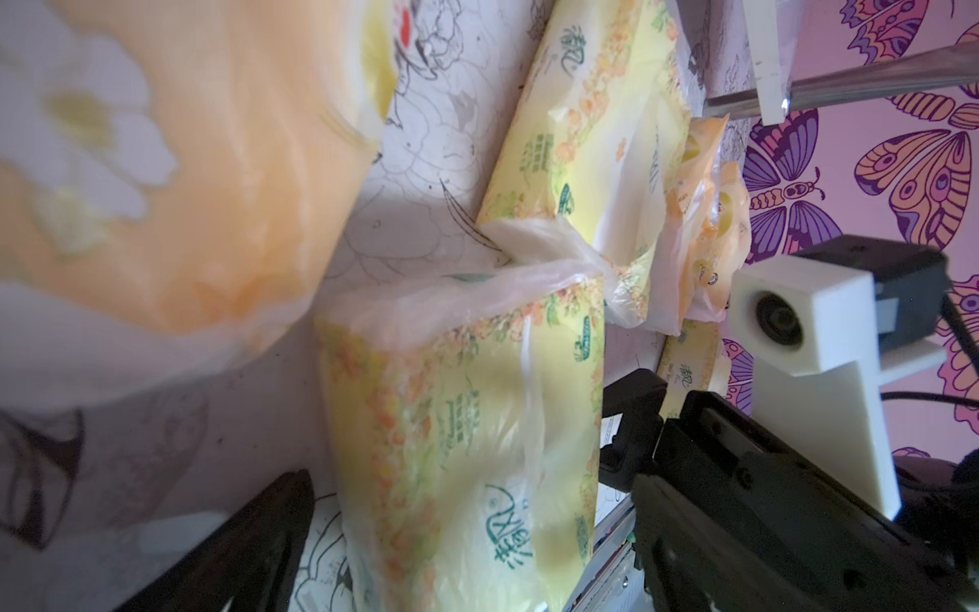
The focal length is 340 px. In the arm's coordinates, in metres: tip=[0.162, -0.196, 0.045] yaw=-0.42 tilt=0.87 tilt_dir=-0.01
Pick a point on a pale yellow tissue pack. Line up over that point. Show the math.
Pale yellow tissue pack: pixel (460, 362)
Where the gripper would land: (396, 442)
Offset right in the picture ≈ -0.010 m (measured parallel to the ground, though from here the point appears right of the landing spot)
Offset up in the picture ≈ 0.039 m
Picture right, in the arm's axes = (cos(yaw), sin(yaw)) = (cos(-0.42), sin(-0.42)) = (0.913, -0.408)
Picture up, in the arm's axes = (-sin(yaw), cos(yaw)) = (0.408, 0.913)
Move = offset right × picture right + offset up × picture up = -0.010 × (0.913, -0.408) + 0.039 × (0.408, 0.913) = (0.007, 0.040) m
Goal = tip + move = (0.162, -0.196) + (0.007, 0.040) = (0.169, -0.156) m
Length of the move = √(0.007² + 0.040²) = 0.041 m
Lined up before the move (within 0.02 m)? 0.041 ≥ 0.02, so no
